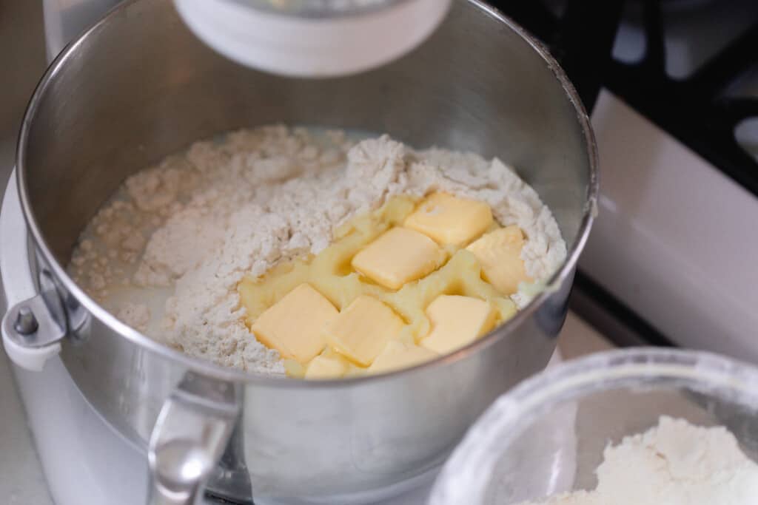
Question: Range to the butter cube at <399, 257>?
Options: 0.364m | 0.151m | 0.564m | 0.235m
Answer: 0.564m

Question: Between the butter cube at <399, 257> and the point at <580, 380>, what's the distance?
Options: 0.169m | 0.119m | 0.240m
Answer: 0.119m

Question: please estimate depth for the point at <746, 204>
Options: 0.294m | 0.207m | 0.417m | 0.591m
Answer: 0.591m

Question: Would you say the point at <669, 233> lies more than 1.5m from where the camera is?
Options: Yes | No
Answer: No

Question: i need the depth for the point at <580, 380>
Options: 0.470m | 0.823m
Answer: 0.470m

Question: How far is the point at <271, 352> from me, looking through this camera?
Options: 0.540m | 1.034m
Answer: 0.540m

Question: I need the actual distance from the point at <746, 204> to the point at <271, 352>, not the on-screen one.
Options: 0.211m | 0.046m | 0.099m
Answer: 0.211m

